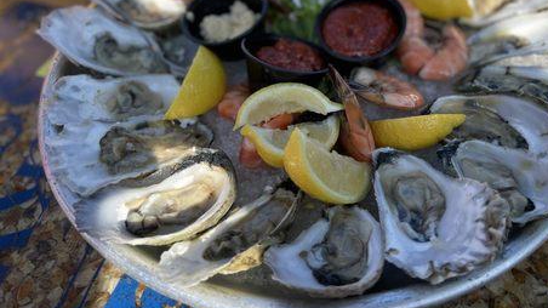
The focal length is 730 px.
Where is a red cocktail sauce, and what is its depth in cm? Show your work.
Location: (359, 28)
Edges: (323, 32), (397, 26)
Span in the image = √((397 - 323)² + (32 - 26)²) = 74 px
Physical span ≈ 4.8 cm
Distance = focal length · physical span / span in the image = 730 · 4.8 / 74 = 47.4 cm
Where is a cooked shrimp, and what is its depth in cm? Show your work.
Location: (353, 123)
Edges: (331, 66), (365, 160)
Span in the image = √((365 - 331)² + (160 - 66)²) = 100 px
Physical span ≈ 5.4 cm
Distance = focal length · physical span / span in the image = 730 · 5.4 / 100 = 39.4 cm
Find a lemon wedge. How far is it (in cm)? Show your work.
Location: (283, 103)
Edges: (238, 112), (342, 106)
Span in the image = √((342 - 238)² + (112 - 106)²) = 104 px
Physical span ≈ 5.8 cm
Distance = focal length · physical span / span in the image = 730 · 5.8 / 104 = 40.7 cm
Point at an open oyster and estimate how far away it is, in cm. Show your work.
Location: (119, 149)
Edges: (50, 163), (212, 133)
Span in the image = √((212 - 50)² + (163 - 133)²) = 165 px
Physical span ≈ 9.2 cm
Distance = focal length · physical span / span in the image = 730 · 9.2 / 165 = 40.7 cm
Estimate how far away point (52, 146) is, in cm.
40.1
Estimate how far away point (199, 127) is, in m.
0.429
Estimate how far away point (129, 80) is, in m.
0.447
